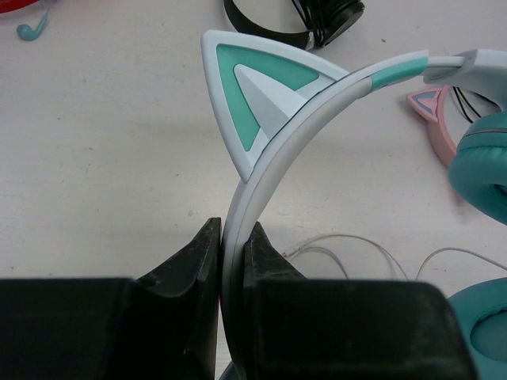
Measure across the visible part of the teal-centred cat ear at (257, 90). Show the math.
Actual size ≈ 4.0 cm
Edges: (202, 38), (288, 119)
Size in pixels = √((288 - 202)² + (119 - 38)²) = 118 px
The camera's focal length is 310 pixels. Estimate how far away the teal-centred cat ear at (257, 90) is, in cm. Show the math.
Distance from the camera = focal length × actual size / size in pixels = 310 × 4.0 / 118 = 10.5 cm
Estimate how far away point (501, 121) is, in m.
0.130
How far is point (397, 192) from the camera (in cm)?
39.1
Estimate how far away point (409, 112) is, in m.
0.427
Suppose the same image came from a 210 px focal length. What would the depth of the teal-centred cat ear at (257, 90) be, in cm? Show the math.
Distance from the camera = focal length × actual size / size in pixels = 210 × 4.0 / 118 = 7.1 cm
